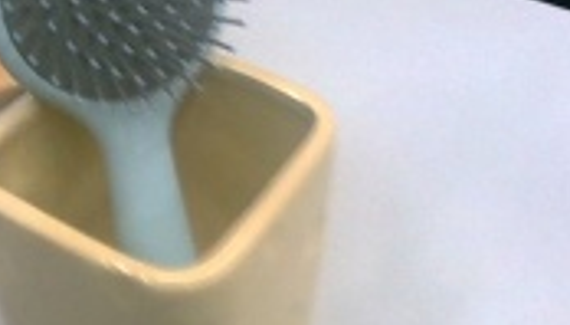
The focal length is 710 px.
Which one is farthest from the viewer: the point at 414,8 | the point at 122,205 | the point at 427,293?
the point at 414,8

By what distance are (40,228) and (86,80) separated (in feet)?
0.155

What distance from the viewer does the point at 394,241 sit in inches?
12.60

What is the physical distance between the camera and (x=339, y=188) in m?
0.341

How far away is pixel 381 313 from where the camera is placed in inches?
11.52

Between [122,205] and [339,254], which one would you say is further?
[339,254]

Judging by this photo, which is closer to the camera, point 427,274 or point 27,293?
point 27,293

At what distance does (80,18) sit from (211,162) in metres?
0.080

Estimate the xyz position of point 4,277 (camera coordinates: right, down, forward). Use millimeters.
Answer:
(-76, 31, 193)

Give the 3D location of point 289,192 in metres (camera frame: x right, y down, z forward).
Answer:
(0.001, 0.007, 0.183)

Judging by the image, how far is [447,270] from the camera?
0.310m

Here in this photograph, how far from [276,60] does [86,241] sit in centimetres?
26.1

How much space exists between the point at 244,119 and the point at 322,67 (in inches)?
7.48

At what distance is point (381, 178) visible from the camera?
347 mm

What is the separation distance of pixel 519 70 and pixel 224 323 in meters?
0.300

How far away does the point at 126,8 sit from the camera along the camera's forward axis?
0.193 m

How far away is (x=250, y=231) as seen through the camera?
172 millimetres

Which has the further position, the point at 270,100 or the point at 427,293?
the point at 427,293

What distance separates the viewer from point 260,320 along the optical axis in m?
0.195

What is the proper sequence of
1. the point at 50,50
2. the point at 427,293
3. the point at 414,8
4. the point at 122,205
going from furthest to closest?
the point at 414,8
the point at 427,293
the point at 122,205
the point at 50,50

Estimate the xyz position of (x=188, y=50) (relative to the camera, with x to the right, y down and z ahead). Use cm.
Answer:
(-2.8, -3.3, 20.5)

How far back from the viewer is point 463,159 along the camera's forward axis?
36.1 centimetres
